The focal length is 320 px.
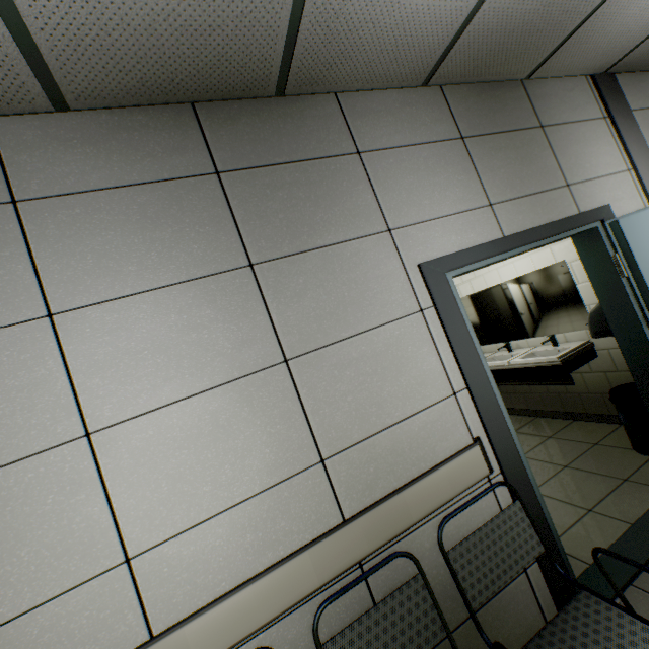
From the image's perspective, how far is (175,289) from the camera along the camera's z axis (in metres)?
1.43

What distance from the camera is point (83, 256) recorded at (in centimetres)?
134

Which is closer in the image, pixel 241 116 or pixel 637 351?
pixel 241 116

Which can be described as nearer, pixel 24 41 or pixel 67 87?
pixel 24 41

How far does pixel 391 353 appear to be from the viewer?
1.70 metres

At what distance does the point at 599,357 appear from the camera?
3.54 metres

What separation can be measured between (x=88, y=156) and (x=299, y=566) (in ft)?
6.45

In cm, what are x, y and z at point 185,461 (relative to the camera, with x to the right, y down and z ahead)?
(-57, 56, 132)

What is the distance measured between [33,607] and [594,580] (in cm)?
284

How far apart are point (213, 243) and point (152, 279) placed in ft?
1.02

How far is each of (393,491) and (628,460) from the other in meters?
2.84

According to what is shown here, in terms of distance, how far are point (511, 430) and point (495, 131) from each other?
2.01 meters

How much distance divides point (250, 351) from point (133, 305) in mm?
523

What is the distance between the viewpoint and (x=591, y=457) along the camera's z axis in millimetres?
3180

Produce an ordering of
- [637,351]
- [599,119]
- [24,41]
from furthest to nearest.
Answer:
[599,119] → [637,351] → [24,41]

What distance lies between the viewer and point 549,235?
2215mm

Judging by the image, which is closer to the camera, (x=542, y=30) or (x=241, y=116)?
(x=241, y=116)

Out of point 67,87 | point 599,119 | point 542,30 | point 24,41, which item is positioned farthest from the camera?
point 599,119

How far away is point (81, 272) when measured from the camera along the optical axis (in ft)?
4.36

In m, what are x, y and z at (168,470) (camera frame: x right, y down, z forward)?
(-0.62, 0.58, 1.30)

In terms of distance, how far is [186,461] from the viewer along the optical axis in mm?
1320

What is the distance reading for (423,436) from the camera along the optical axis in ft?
5.48

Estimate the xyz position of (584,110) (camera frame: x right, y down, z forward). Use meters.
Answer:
(2.13, -1.76, 2.66)
